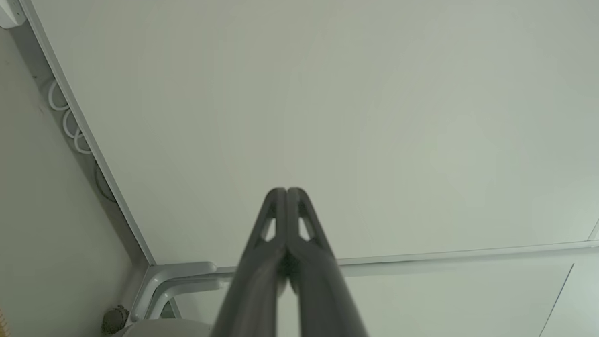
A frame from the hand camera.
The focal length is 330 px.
<question>In terms of distance to the camera, which is greater: pixel column 420, row 270 or pixel column 510, row 149?</question>
<answer>Pixel column 420, row 270.</answer>
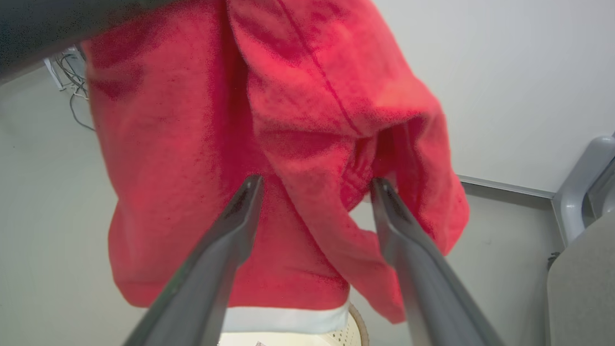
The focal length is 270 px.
<question>In terms of distance to the camera, which is greater: pixel column 595, row 338 or pixel column 445, row 18?</question>
<answer>Pixel column 445, row 18.</answer>
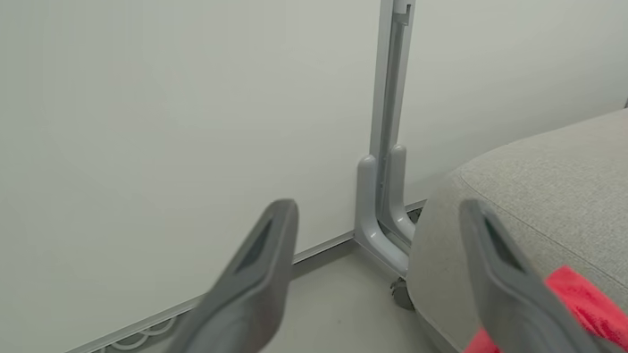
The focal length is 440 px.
<question>In terms of distance to the camera, which is greater: pixel column 256, row 75 or pixel column 546, row 64?</question>
<answer>Pixel column 546, row 64.</answer>
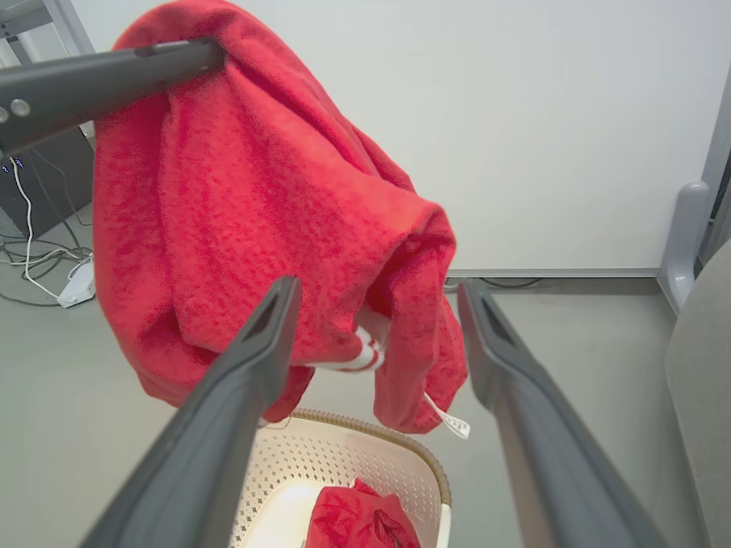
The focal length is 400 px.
<question>In terms of distance to the camera, which is greater: pixel column 23, row 353 or pixel column 58, row 528?</question>
<answer>Pixel column 23, row 353.</answer>
